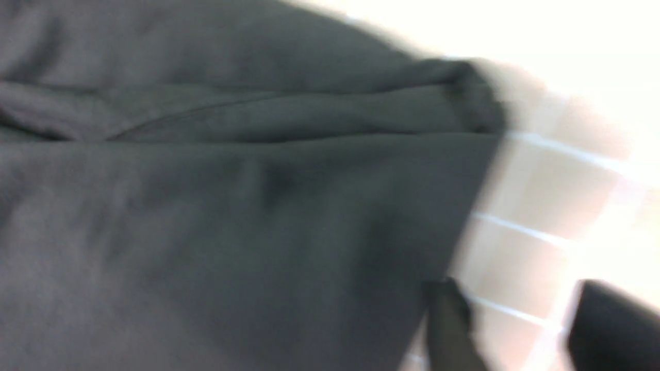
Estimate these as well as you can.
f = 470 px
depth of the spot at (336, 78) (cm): 20.9
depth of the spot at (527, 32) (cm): 19.8
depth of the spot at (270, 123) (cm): 20.7
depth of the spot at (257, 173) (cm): 20.7
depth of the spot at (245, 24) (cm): 20.9
